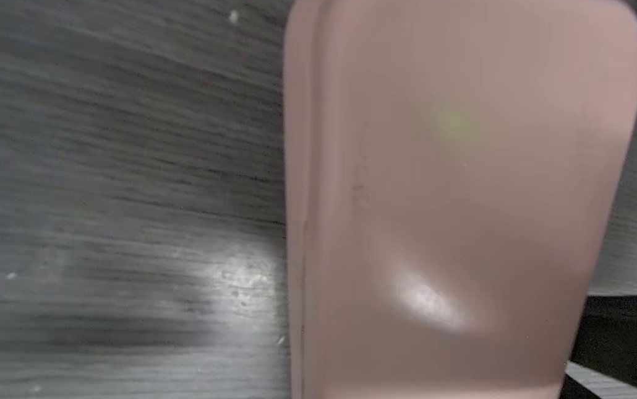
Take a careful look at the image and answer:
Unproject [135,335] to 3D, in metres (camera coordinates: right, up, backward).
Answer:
(-0.047, -0.034, -0.118)

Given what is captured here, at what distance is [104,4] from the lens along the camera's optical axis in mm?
98

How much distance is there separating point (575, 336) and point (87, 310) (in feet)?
0.406

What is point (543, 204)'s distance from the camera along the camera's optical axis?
0.076 meters

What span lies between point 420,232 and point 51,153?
0.081m

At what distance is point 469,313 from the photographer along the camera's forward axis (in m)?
0.078

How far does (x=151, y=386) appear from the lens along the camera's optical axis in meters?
0.123

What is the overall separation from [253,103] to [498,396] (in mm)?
88

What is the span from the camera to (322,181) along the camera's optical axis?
0.070 meters

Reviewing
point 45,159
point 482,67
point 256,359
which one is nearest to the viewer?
point 482,67

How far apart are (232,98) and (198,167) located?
0.058 ft

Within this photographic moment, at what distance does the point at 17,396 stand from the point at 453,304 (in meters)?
0.111

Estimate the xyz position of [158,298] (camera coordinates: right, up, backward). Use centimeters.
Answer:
(-4.0, -2.5, -11.7)

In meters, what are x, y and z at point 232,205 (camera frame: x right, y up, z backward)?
(-0.021, -0.002, -0.114)

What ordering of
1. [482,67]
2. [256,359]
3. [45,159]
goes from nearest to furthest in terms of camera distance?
[482,67] < [45,159] < [256,359]

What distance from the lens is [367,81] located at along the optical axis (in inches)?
2.57

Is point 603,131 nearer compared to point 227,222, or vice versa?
point 603,131

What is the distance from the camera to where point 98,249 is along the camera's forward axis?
0.363 ft

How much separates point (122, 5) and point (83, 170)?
3.4cm

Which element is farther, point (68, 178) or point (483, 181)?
point (68, 178)

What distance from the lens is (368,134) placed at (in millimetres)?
68

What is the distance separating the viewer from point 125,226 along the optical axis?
0.362 ft

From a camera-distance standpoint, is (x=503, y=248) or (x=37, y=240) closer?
(x=503, y=248)
